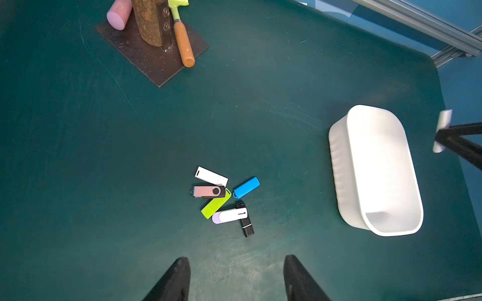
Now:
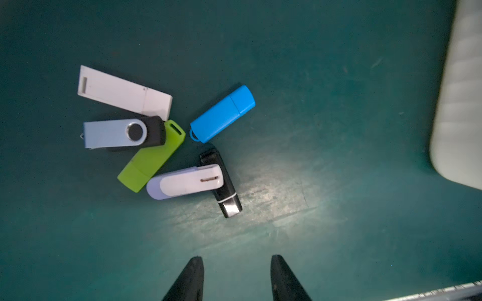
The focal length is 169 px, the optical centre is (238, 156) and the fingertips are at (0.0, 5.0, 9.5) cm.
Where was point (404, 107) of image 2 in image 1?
[321, 190]
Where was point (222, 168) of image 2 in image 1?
[246, 209]
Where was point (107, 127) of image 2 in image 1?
[204, 188]
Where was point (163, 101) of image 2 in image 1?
[224, 180]
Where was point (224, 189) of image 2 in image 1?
[247, 220]
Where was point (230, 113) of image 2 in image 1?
[250, 186]
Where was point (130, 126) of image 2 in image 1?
[214, 189]
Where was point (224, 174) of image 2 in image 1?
[247, 212]
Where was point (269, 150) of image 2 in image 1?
[265, 205]
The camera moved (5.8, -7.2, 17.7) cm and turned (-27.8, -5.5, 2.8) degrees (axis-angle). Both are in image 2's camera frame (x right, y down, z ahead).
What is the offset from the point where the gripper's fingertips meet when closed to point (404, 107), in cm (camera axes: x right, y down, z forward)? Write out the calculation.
In image 1: (321, 190)
Lens distortion: small
Without the rotation = (321, 190) rotated by (27.8, 5.5, -2.8) degrees = (345, 101)
Shift in x = 345 - 404 = -59 px
Pixels from centre = 345 - 238 = 107 px
Depth = (focal length * move right - pixels from centre * move ahead) / shift = (169 * 5.8 - 107 * 17.7) / (-59) = (980.2 - 1893.9) / (-59) = -913.7 / (-59) = 15.5 cm
Right of the camera ≈ 15.3 cm
Down from the camera ≈ -4.3 cm
From the fingertips = (right, down, depth) - fingertips = (15.3, -4.3, 15.5) - (0.0, 5.0, 9.5) = (15.3, -9.3, 6.0) cm
Would closing now pinch that exact spot? no
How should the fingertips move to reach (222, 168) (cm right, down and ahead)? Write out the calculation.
In image 1: (246, 209)
Lens distortion: small, but non-square pixels can throw off triangulation
Depth by eye ≈ 13.8 cm
Right of the camera = (x - centre x) * depth / focal length = (222 - 238) * 13.8 / 169 = -1.3 cm
Down from the camera = (y - centre y) * depth / focal length = (168 - 156) * 13.8 / 169 = 1.0 cm
From the fingertips = (right, down, depth) - fingertips = (-1.3, 1.0, 13.8) - (0.0, 5.0, 9.5) = (-1.3, -4.0, 4.3) cm
Would closing now pinch that exact spot? no
